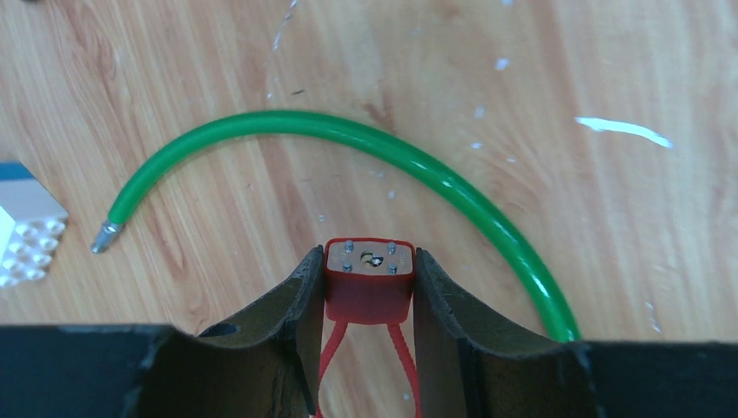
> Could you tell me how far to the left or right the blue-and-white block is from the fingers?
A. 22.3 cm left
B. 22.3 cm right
A.
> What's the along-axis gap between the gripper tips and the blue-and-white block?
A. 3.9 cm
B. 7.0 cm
B.
